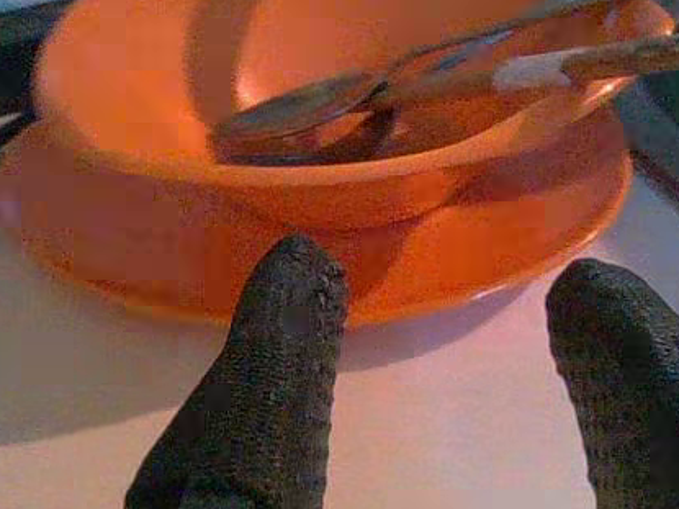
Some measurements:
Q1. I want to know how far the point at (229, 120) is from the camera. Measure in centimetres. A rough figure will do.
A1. 25 cm

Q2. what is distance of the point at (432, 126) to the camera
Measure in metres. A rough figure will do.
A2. 0.23 m

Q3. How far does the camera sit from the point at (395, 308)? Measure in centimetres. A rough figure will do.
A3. 18 cm

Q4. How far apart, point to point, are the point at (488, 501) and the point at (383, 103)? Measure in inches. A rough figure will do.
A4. 5 in

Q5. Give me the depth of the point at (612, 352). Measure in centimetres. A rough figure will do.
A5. 8 cm

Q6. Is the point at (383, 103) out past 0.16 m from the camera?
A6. yes

